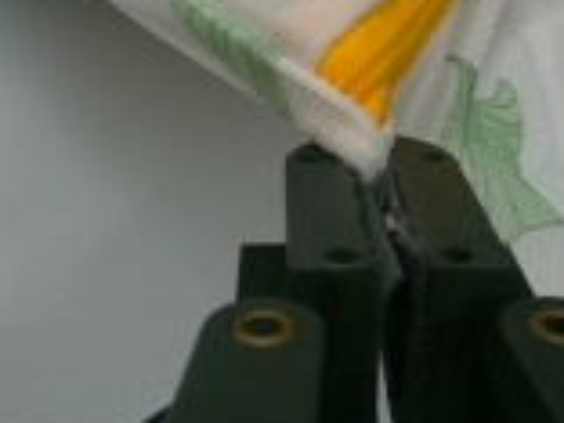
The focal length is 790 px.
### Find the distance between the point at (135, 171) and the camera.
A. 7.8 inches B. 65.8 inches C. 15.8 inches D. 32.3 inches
A.

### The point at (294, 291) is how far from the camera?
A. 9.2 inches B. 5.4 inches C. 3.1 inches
C.

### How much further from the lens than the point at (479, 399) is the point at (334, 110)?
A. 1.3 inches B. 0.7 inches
A.

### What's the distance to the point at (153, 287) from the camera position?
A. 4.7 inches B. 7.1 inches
B.

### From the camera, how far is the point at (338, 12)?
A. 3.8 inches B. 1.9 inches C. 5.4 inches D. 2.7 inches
C.

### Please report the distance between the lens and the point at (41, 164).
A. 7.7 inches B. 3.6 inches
A.

